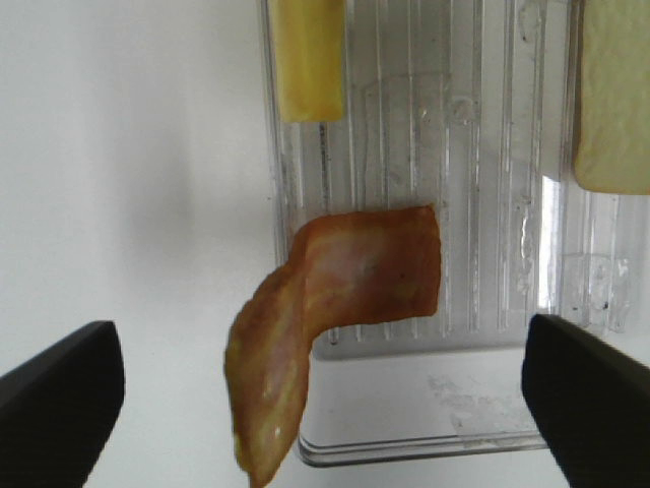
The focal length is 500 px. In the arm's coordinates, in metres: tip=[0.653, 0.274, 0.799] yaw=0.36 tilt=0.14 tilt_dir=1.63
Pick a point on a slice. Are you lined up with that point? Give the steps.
Slice: pixel (612, 158)
Where the gripper would land: (313, 277)
Gap right in the picture ≈ 0.094 m
Gap up in the picture ≈ 0.044 m
Picture right, in the arm's axes = (cos(yaw), sin(yaw)) = (cos(0.36), sin(0.36)) = (0.936, 0.352)
Picture up, in the arm's axes = (-sin(yaw), cos(yaw)) = (-0.352, 0.936)
Move = gap right * picture right + gap up * picture up = 0.094 * (0.936, 0.352) + 0.044 * (-0.352, 0.936) = (0.072, 0.074) m
New position = tip + move = (0.653, 0.274) + (0.072, 0.074) = (0.725, 0.348) m
Distance to move = sqrt(0.072^2 + 0.074^2) = 0.103 m
Lined up (within 0.02 m)? 0.103 >= 0.02, so no
